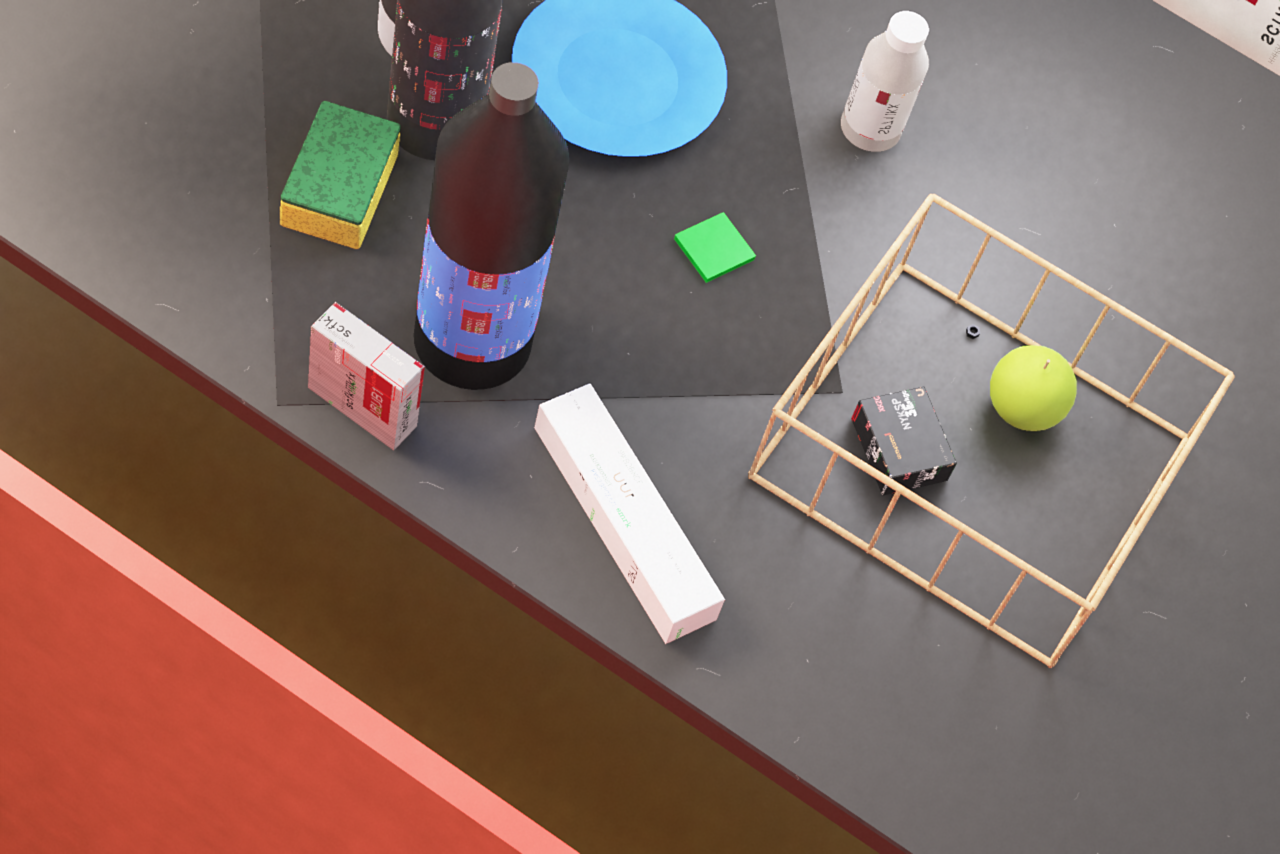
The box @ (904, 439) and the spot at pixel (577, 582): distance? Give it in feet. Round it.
About 1 ft
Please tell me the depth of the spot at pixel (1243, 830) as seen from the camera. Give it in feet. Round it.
About 6 ft
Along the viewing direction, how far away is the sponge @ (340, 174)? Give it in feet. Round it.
About 6 ft
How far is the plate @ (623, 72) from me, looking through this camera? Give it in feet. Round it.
About 6 ft
